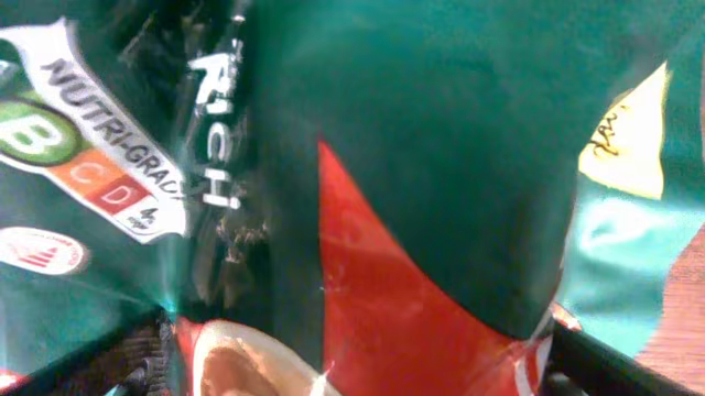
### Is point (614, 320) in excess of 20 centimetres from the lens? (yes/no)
no

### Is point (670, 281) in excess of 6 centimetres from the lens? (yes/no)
yes

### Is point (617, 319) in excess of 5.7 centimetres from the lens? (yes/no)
yes

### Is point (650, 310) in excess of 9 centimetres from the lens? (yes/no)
yes

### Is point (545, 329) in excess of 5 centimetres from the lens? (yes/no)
yes

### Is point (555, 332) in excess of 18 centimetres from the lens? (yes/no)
no

